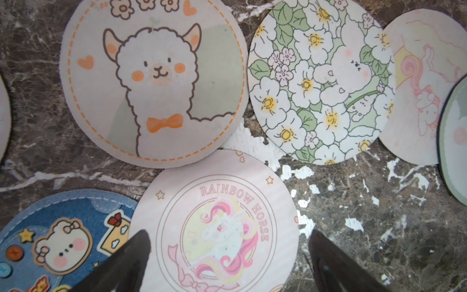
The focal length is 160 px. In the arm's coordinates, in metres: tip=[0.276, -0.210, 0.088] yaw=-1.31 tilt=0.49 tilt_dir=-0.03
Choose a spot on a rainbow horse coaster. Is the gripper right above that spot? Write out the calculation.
Rainbow horse coaster: pixel (221, 228)
Going straight down, the gripper lands at: (218, 196)
Offset right in the image ≈ 0.003 m
Offset up in the image ≈ -0.032 m
Image right, in the arm's axes = (cos(yaw), sin(yaw)) = (cos(-1.31), sin(-1.31)) = (0.258, -0.966)
Image up, in the arm's axes = (-sin(yaw), cos(yaw)) = (0.966, 0.258)
Move = offset right × image right + offset up × image up = 0.003 × (0.258, -0.966) + (-0.032) × (0.966, 0.258) = (-0.030, -0.011) m
New position = tip + move = (0.276, -0.210) + (-0.030, -0.011) = (0.246, -0.221) m
Distance to move = √((-0.030)² + (-0.011)²) = 0.032 m
Lined up (within 0.02 m)? 0.032 ≥ 0.02, so no
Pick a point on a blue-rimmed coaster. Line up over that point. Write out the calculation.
Blue-rimmed coaster: pixel (50, 240)
Going straight down, the gripper lands at: (218, 196)
Offset right in the image ≈ -0.158 m
Offset up in the image ≈ -0.031 m
Image right, in the arm's axes = (cos(yaw), sin(yaw)) = (cos(-1.31), sin(-1.31)) = (0.258, -0.966)
Image up, in the arm's axes = (-sin(yaw), cos(yaw)) = (0.966, 0.258)
Move = offset right × image right + offset up × image up = -0.158 × (0.258, -0.966) + (-0.031) × (0.966, 0.258) = (-0.071, 0.145) m
New position = tip + move = (0.276, -0.210) + (-0.071, 0.145) = (0.205, -0.065) m
Distance to move = √((-0.071)² + 0.145²) = 0.161 m
Lined up before the move (within 0.02 m)? 0.161 ≥ 0.02, so no
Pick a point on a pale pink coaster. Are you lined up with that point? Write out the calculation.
Pale pink coaster: pixel (416, 83)
Going straight down, the gripper lands at: (218, 196)
Offset right in the image ≈ 0.244 m
Offset up in the image ≈ 0.120 m
Image right, in the arm's axes = (cos(yaw), sin(yaw)) = (cos(-1.31), sin(-1.31)) = (0.258, -0.966)
Image up, in the arm's axes = (-sin(yaw), cos(yaw)) = (0.966, 0.258)
Move = offset right × image right + offset up × image up = 0.244 × (0.258, -0.966) + 0.120 × (0.966, 0.258) = (0.179, -0.205) m
New position = tip + move = (0.276, -0.210) + (0.179, -0.205) = (0.455, -0.415) m
Distance to move = √(0.179² + (-0.205)²) = 0.272 m
Lined up (within 0.02 m)? 0.272 ≥ 0.02, so no
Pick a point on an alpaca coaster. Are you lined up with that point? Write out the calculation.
Alpaca coaster: pixel (153, 83)
Going straight down, the gripper lands at: (218, 196)
Offset right in the image ≈ -0.063 m
Offset up in the image ≈ 0.108 m
Image right, in the arm's axes = (cos(yaw), sin(yaw)) = (cos(-1.31), sin(-1.31)) = (0.258, -0.966)
Image up, in the arm's axes = (-sin(yaw), cos(yaw)) = (0.966, 0.258)
Move = offset right × image right + offset up × image up = -0.063 × (0.258, -0.966) + 0.108 × (0.966, 0.258) = (0.088, 0.089) m
New position = tip + move = (0.276, -0.210) + (0.088, 0.089) = (0.364, -0.121) m
Distance to move = √(0.088² + 0.089²) = 0.125 m
Lined up (within 0.02 m)? 0.125 ≥ 0.02, so no
